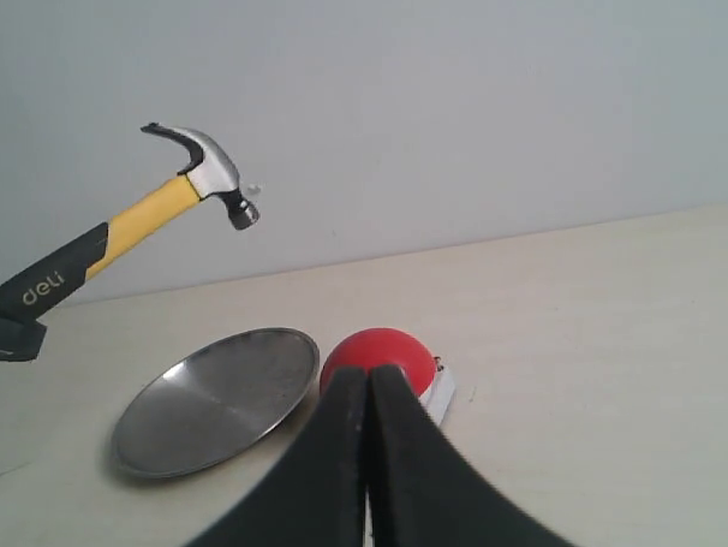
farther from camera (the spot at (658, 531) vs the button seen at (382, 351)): the button seen at (382, 351)
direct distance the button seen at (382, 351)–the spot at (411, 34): 32.7cm
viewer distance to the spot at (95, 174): 79.9cm
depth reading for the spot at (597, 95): 55.7cm
